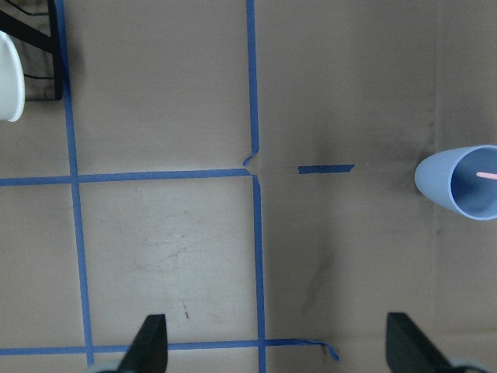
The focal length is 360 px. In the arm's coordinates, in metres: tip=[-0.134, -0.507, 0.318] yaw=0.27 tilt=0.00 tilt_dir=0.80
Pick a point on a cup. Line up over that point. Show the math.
Cup: at (446, 178)
Going straight down, the gripper lands at: (259, 206)
Gap right in the picture ≈ 0.197 m
Gap up in the picture ≈ 0.043 m
Picture right, in the arm's axes = (cos(yaw), sin(yaw)) = (cos(0.27), sin(0.27)) = (0.964, 0.267)
Picture up, in the arm's axes = (-sin(yaw), cos(yaw)) = (-0.267, 0.964)
Move = gap right · picture right + gap up · picture up = 0.197 · (0.964, 0.267) + 0.043 · (-0.267, 0.964) = (0.178, 0.094) m
New position = tip + move = (-0.134, -0.507) + (0.178, 0.094) = (0.044, -0.413) m
Length of the move = √(0.178² + 0.094²) = 0.201 m
Already lined up (within 0.02 m)? 0.201 ≥ 0.02, so no
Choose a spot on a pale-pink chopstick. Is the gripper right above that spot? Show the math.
Pale-pink chopstick: at (485, 175)
Going straight down, the gripper lands at: (259, 206)
Gap right in the picture ≈ 0.264 m
Gap up in the picture ≈ 0.044 m
Picture right, in the arm's axes = (cos(yaw), sin(yaw)) = (cos(0.27), sin(0.27)) = (0.964, 0.267)
Picture up, in the arm's axes = (-sin(yaw), cos(yaw)) = (-0.267, 0.964)
Move = gap right · picture right + gap up · picture up = 0.264 · (0.964, 0.267) + 0.044 · (-0.267, 0.964) = (0.243, 0.113) m
New position = tip + move = (-0.134, -0.507) + (0.243, 0.113) = (0.109, -0.394) m
Length of the move = √(0.243² + 0.113²) = 0.268 m
Lined up (within 0.02 m)? 0.268 ≥ 0.02, so no
